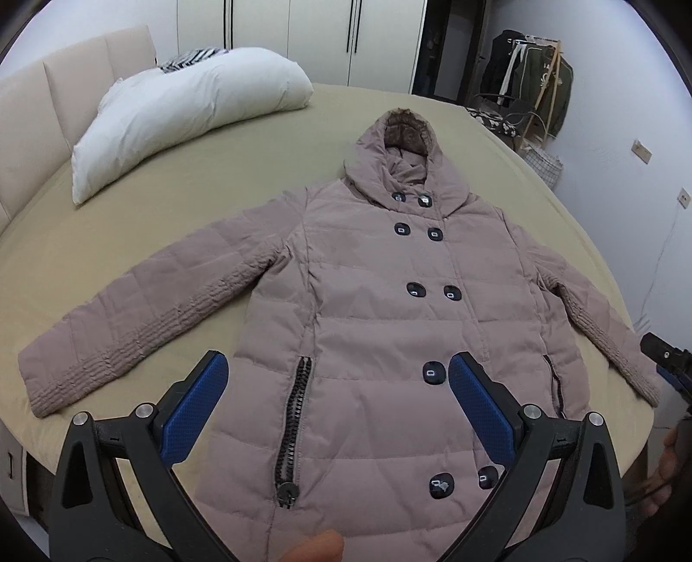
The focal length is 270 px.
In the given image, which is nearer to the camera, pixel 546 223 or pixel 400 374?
pixel 400 374

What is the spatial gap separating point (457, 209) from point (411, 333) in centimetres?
27.9

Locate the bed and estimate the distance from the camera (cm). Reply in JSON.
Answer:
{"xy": [129, 242], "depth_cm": 38.1}

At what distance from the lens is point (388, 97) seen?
1042 mm

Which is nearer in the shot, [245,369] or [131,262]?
[245,369]

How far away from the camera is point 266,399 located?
22.6cm

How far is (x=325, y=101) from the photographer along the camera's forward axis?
2.971ft

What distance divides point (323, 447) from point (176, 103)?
821 millimetres

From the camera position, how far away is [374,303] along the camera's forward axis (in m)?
0.300

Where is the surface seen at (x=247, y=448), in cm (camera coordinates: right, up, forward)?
(-8.2, -15.1, 19.4)

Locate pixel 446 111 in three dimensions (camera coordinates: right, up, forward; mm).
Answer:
(519, 809, 1026)

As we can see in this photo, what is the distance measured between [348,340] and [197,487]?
8.60 inches

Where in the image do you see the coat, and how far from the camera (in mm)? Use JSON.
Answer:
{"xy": [367, 311], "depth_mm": 292}

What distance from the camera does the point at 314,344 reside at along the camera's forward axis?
264mm

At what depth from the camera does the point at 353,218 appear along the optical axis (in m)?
0.398

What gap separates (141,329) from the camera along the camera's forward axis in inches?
10.23

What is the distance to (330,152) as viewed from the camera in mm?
597

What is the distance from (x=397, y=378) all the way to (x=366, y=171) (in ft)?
1.173

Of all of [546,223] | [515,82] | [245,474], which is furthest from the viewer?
[515,82]
